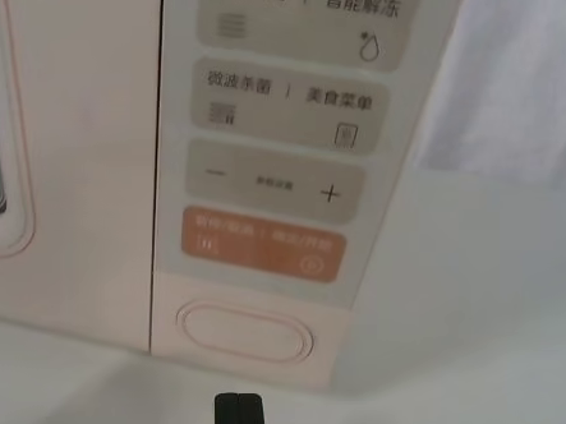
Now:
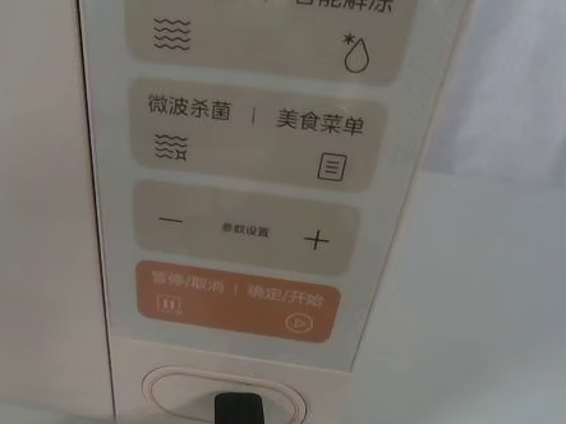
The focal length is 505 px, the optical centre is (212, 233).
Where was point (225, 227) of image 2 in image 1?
[258, 180]
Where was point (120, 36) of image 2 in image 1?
[192, 25]
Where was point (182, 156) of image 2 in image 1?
[230, 120]
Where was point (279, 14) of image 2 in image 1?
[313, 15]
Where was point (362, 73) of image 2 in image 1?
[372, 62]
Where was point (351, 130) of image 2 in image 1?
[363, 106]
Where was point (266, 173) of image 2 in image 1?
[294, 137]
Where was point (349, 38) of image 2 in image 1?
[364, 35]
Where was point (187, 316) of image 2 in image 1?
[220, 255]
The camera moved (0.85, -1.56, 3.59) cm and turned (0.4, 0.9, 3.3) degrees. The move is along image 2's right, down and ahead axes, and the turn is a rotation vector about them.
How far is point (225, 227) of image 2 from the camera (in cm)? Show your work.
Match in image 1: (258, 180)
Lens distortion: small
Corrected for the turn = (258, 180) rotated by (-0.4, -0.9, -3.3) degrees = (247, 181)
Parallax in y = 181 - 227 = -46 px
Pixels from centre = 181 - 233 = -52 px
Depth = (focal length * move down - pixels from centre * move ahead) / parallax = (505 * (-1.56) - (-52) * 3.59) / (-46) = (-787.8 - (-186.68)) / (-46) = -601.12 / (-46) = 13.1 cm
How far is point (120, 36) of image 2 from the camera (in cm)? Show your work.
Match in image 1: (192, 25)
Lens distortion: small
Corrected for the turn = (192, 25) rotated by (-0.4, -0.9, -3.3) degrees = (172, 31)
Parallax in x = 172 - 120 = 52 px
Pixels from centre = 172 - 212 = -40 px
Depth = (focal length * move right - pixels from centre * move ahead) / parallax = (505 * 0.85 - (-40) * 3.59) / 52 = (429.25 - (-143.6)) / 52 = 572.85 / 52 = 11.0 cm
